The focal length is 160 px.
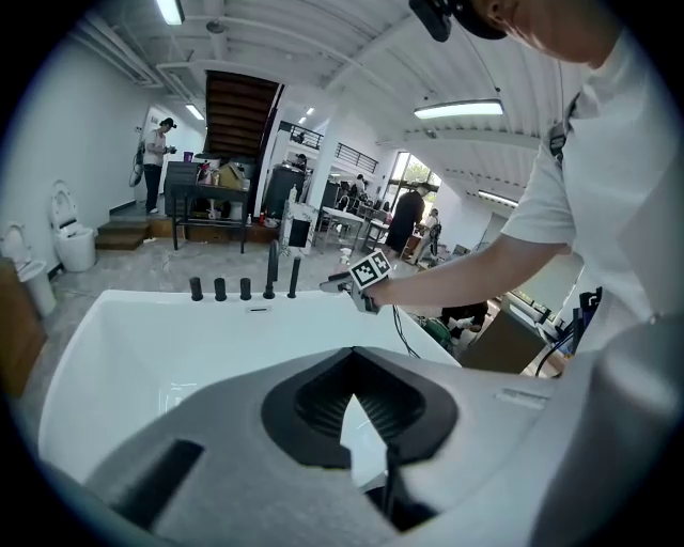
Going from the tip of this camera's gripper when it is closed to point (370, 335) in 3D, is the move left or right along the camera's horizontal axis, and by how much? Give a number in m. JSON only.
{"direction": "right", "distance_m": 0.091}

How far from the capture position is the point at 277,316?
0.63m

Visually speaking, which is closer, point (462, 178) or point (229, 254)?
point (229, 254)

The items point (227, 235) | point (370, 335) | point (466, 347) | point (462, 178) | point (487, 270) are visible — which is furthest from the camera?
point (462, 178)

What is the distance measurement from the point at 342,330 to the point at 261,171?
2856 mm

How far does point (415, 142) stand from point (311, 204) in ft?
9.21

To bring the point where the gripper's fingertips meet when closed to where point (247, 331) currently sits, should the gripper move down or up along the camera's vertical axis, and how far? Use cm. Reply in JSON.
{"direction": "down", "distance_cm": 17.0}

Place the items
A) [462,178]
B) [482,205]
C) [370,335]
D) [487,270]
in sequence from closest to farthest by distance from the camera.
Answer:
[487,270], [370,335], [462,178], [482,205]

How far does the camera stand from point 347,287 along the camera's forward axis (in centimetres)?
43.4

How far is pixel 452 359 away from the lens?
650mm

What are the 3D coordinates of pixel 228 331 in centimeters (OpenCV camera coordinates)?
(-43.4, 21.9, 49.0)

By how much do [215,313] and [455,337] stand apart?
92.64 inches

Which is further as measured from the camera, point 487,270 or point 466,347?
point 466,347

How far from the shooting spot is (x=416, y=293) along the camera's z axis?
36.2 cm

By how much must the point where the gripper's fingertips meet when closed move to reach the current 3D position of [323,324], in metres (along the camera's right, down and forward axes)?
(-0.111, 0.170, 0.551)

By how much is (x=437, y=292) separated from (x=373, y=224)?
3.36 metres

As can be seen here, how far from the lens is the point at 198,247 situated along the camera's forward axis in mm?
1812

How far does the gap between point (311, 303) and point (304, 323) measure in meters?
0.13

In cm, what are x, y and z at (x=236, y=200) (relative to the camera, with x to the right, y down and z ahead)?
(-141.6, -91.3, 173.1)

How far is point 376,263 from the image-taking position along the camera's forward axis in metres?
0.39

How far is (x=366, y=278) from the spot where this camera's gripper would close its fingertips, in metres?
0.29

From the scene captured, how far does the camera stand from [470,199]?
4.41 meters

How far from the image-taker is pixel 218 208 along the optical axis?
210.4cm

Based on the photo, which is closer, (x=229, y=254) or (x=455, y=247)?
(x=229, y=254)

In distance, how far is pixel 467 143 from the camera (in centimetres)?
212.8

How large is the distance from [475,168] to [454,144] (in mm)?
1036

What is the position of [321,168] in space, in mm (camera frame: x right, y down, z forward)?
(-440, -1725, 2407)
